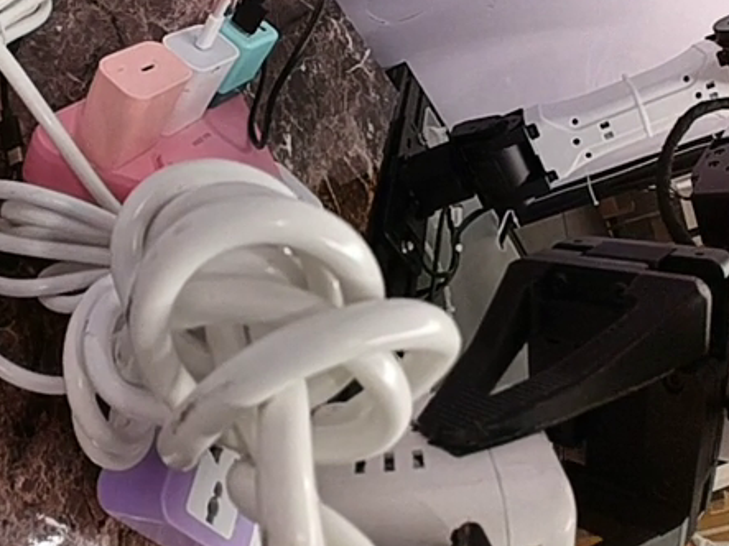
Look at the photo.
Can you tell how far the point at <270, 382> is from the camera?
From the viewpoint of this photo, the point at <270, 382> is 7 centimeters away.
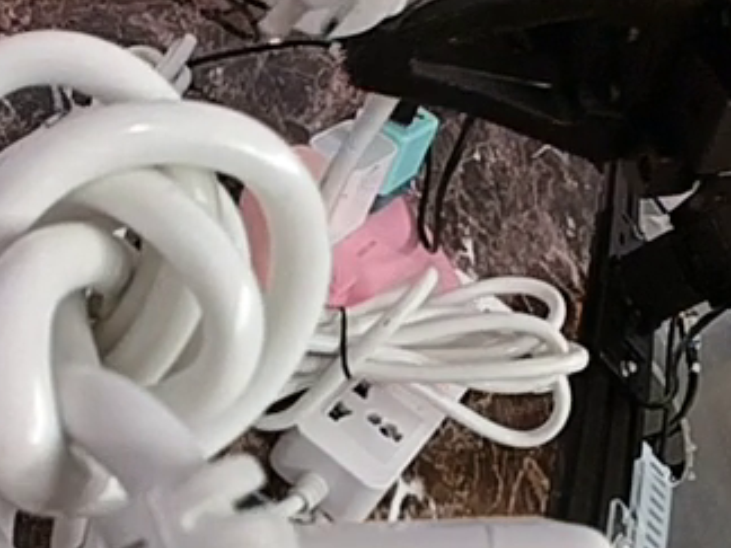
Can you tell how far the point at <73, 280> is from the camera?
From the viewpoint of this photo, the point at <73, 280> is 7 centimeters away.
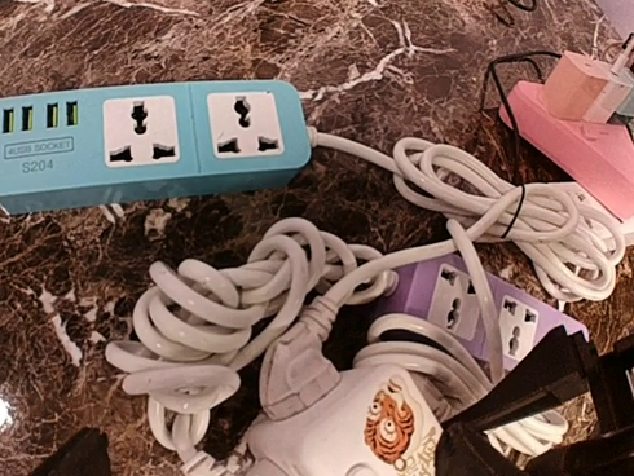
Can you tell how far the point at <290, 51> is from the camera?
From the viewpoint of this photo, the point at <290, 51> is 26 centimeters away.
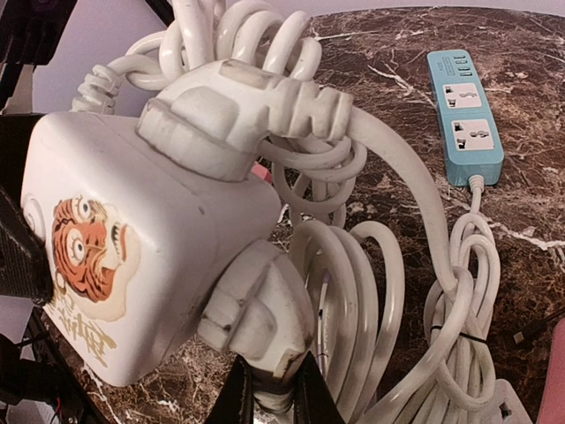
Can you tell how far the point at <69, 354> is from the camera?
From the viewpoint of this photo, the point at <69, 354> is 35 centimeters away.
